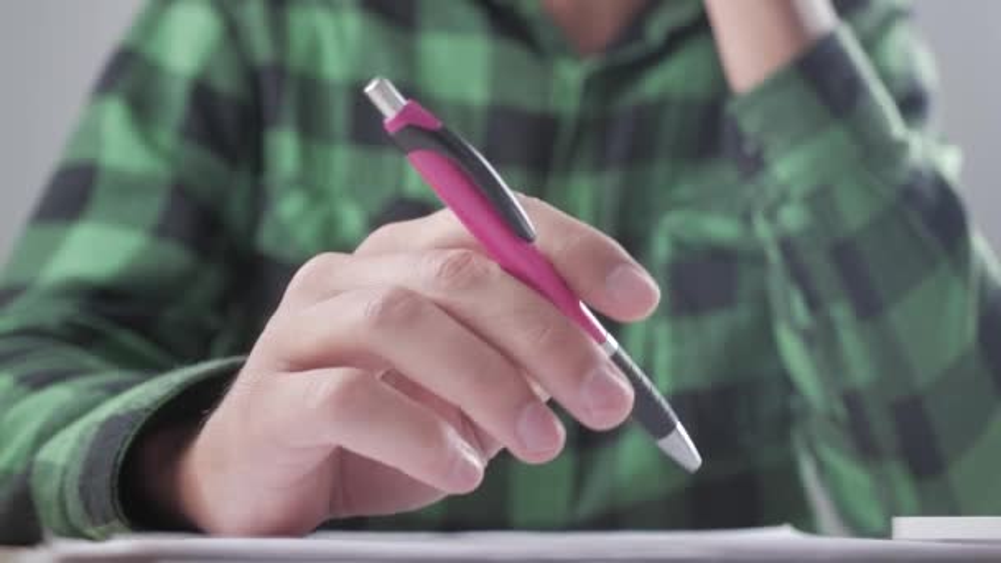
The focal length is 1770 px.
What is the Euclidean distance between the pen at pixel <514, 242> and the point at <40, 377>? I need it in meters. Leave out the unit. 0.263
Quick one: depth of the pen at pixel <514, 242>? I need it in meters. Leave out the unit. 0.482
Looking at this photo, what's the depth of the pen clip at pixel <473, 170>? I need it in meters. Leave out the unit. 0.473
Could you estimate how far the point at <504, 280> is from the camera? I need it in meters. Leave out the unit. 0.491
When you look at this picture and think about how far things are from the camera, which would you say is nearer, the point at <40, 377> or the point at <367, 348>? point at <367, 348>
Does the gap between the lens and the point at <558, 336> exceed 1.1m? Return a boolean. false
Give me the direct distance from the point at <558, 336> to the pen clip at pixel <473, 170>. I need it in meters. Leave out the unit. 0.051
